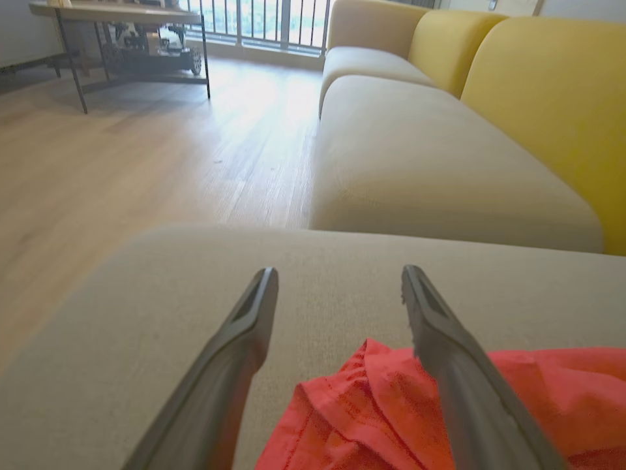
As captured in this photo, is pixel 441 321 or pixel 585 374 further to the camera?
pixel 585 374

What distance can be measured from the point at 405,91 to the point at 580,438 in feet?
4.14

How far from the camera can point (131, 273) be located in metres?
0.33

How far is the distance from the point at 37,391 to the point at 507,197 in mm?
695

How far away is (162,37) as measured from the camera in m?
2.46

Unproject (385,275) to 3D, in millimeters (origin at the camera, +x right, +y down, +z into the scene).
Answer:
(75, 42, 328)

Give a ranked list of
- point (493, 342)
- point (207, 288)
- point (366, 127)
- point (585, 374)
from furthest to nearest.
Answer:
point (366, 127)
point (207, 288)
point (493, 342)
point (585, 374)

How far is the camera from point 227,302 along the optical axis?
294mm

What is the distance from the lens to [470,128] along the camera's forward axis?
34.74 inches

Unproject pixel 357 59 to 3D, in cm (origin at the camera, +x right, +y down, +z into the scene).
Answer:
(24.7, -99.0, 175.5)

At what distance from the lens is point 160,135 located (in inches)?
60.45

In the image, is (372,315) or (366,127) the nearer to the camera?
(372,315)

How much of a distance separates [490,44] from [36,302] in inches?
65.17

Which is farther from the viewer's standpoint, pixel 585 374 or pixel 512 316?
pixel 512 316

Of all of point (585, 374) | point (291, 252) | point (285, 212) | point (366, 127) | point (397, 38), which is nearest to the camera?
point (585, 374)

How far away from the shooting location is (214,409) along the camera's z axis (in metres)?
0.07

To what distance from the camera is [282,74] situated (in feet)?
9.39

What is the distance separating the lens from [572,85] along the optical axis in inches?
28.90

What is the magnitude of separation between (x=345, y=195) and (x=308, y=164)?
35.30 inches

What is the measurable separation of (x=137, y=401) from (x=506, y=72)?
1.31 meters

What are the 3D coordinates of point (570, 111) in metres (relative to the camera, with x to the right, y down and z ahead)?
(0.647, -0.310, 0.735)

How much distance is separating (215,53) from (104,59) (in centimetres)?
142.6

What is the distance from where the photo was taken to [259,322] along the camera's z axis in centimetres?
8.8
